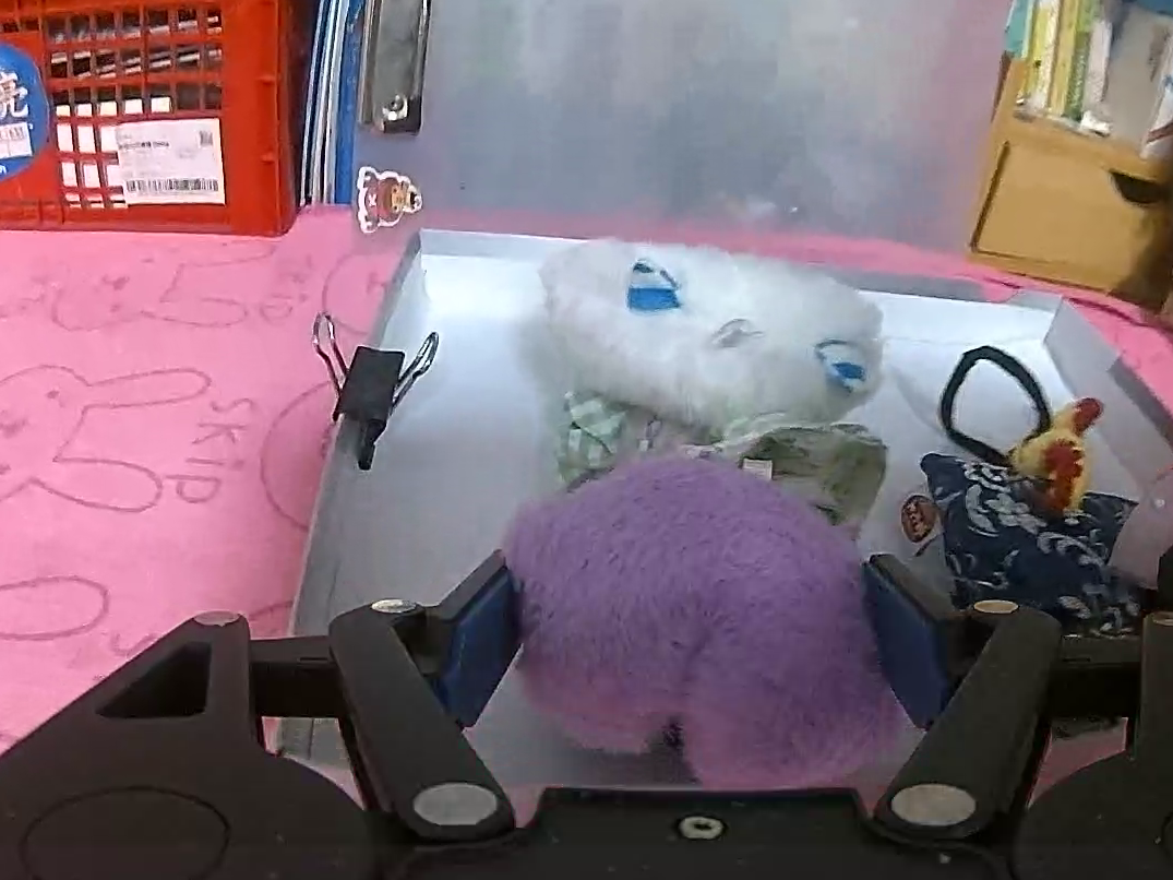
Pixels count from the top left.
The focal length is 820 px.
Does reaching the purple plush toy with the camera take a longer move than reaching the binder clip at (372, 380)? No.
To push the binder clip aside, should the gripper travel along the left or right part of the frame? Left.
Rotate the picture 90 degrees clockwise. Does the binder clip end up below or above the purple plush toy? Above.
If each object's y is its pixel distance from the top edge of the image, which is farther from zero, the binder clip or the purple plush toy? The purple plush toy.
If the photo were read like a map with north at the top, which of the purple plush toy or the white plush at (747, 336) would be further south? The purple plush toy.
